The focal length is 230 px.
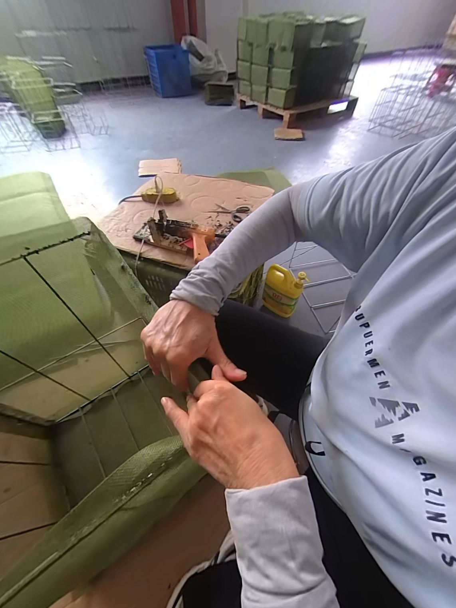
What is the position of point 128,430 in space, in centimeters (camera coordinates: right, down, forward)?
(-31.9, 40.6, 73.0)

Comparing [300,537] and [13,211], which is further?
[13,211]

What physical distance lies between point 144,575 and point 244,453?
2.357 ft

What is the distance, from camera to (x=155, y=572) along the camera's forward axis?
1.897 feet

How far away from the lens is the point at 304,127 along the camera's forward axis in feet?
7.51

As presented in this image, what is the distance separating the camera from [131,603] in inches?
20.79

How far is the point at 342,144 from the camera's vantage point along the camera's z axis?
7.106 feet

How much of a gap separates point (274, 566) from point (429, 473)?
140 millimetres

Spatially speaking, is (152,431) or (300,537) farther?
(152,431)

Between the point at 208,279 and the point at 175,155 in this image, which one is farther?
the point at 175,155

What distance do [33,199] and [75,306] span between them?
1039 millimetres

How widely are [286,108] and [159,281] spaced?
2464mm

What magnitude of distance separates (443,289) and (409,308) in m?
0.03

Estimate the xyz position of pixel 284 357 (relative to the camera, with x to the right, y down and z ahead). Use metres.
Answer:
(0.119, 0.112, 0.476)

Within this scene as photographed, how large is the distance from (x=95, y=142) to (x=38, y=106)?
1.765 ft

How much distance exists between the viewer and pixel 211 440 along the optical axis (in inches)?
7.60

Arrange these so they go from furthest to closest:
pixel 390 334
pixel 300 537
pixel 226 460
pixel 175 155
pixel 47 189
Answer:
1. pixel 175 155
2. pixel 47 189
3. pixel 390 334
4. pixel 226 460
5. pixel 300 537

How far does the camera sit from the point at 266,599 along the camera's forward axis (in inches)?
5.36

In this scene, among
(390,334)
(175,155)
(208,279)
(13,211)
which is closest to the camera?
(390,334)

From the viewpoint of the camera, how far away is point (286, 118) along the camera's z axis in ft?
7.03

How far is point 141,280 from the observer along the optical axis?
2.482 ft

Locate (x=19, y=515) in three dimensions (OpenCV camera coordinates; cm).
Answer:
(-53.7, 54.5, 58.5)

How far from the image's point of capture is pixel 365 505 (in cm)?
21.9
